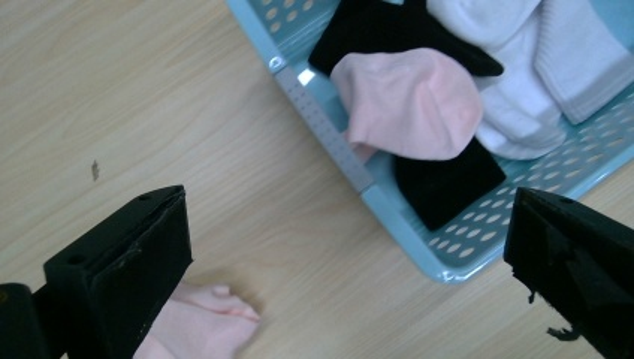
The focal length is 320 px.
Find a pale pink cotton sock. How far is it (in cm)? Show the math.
Location: (408, 91)
Edges: (403, 52), (412, 157)
Apparent size = sqrt((412 - 403)^2 + (157 - 52)^2) = 105 px
Real size ≈ 7.2 cm
Depth = focal length * real size / apparent size = 320 * 7.2 / 105 = 21.9 cm
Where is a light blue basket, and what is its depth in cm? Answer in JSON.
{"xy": [452, 250], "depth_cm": 18.8}
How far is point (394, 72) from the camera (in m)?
0.21
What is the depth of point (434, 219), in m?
0.24
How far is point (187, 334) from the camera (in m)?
0.24
